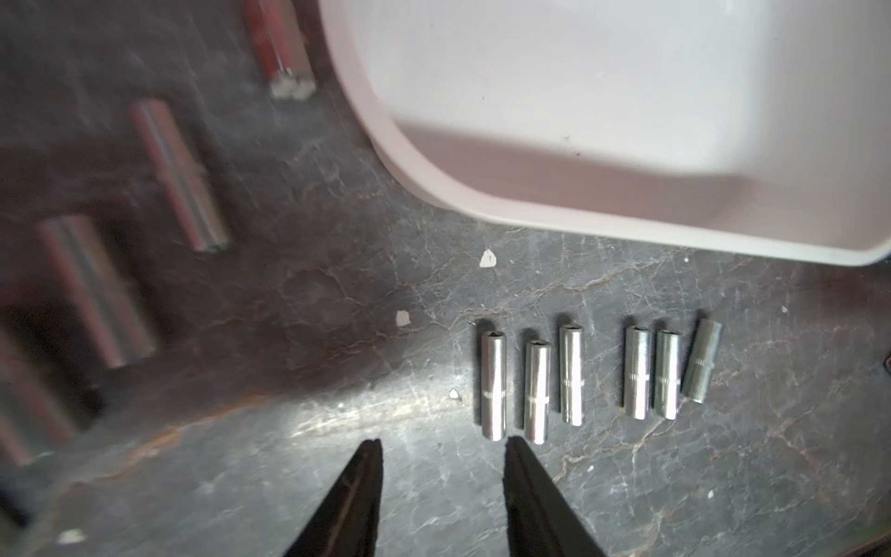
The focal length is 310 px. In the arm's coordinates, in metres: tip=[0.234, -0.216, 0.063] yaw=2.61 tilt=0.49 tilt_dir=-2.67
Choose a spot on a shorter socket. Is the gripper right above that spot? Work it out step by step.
Shorter socket: at (536, 346)
Where the gripper would land: (411, 384)
Gap right in the picture ≈ 0.063 m
Gap up in the picture ≈ 0.013 m
Picture right, in the arm's axes = (cos(yaw), sin(yaw)) = (cos(2.61), sin(2.61)) = (-0.862, 0.507)
Picture up, in the arm's axes = (-sin(yaw), cos(yaw)) = (-0.507, -0.862)
Move = gap right · picture right + gap up · picture up = 0.063 · (-0.862, 0.507) + 0.013 · (-0.507, -0.862) = (-0.061, 0.021) m
New position = tip + move = (0.234, -0.216) + (-0.061, 0.021) = (0.173, -0.195) m
Distance to move = √((-0.061)² + 0.021²) = 0.065 m
Lined up (within 0.02 m)? 0.065 ≥ 0.02, so no
